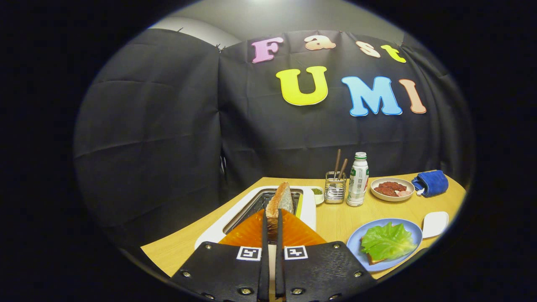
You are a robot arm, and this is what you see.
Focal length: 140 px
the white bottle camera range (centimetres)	35.7
